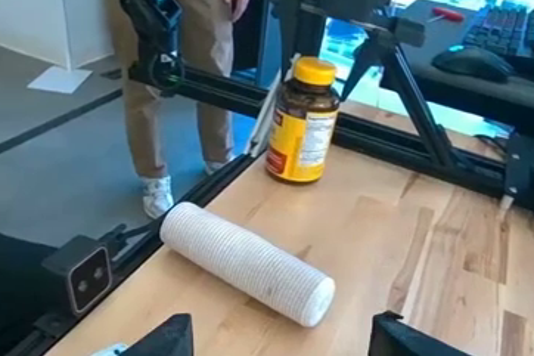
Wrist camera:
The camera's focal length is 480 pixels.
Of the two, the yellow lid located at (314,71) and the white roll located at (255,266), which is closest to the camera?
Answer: Looks like the white roll.
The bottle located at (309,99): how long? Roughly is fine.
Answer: I'd guess 14 cm.
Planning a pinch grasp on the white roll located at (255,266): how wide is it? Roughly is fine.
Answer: 5 cm wide.
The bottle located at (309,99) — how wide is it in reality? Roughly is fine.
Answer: My estimate is 7 cm.
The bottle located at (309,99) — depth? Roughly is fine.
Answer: It's roughly 52 cm from the lens.
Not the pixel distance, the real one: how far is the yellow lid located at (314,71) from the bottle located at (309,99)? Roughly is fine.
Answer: Roughly 3 cm in a straight line.
